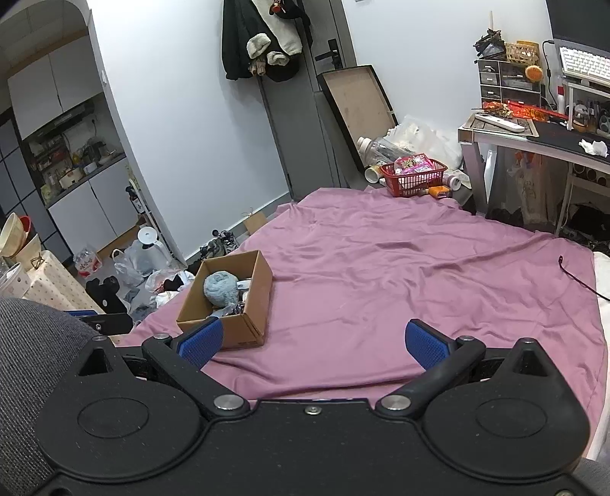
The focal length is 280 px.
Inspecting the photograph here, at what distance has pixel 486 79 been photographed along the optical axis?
68.3cm

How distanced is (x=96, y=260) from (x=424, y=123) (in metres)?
2.71

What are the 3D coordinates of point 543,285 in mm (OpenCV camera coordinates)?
(471, 70, 439)

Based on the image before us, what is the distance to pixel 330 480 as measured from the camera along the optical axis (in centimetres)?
3.5

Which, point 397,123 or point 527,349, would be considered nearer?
point 527,349

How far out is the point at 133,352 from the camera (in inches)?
3.13

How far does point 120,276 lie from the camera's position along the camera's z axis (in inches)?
63.17

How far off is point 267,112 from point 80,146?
81.49 inches

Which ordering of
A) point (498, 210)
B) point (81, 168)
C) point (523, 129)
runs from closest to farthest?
point (523, 129)
point (498, 210)
point (81, 168)

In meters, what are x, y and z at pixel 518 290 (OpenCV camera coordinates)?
(0.407, 0.077, 0.455)

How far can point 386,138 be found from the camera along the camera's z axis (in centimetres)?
102.8

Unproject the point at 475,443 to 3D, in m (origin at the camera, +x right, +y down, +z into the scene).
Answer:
(0.031, 0.036, 0.038)

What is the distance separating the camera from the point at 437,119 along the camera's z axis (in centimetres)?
106.3

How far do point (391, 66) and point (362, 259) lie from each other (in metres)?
0.95

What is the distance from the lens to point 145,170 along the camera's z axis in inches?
52.42

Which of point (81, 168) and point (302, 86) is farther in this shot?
point (81, 168)

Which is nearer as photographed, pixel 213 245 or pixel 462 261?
pixel 462 261

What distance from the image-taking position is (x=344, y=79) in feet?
3.33

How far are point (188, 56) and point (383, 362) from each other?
1.75 meters

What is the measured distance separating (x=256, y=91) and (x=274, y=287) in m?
1.53

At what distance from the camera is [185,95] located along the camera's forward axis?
1338mm

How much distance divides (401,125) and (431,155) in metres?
0.24

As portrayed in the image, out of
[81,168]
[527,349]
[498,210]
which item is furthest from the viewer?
[81,168]
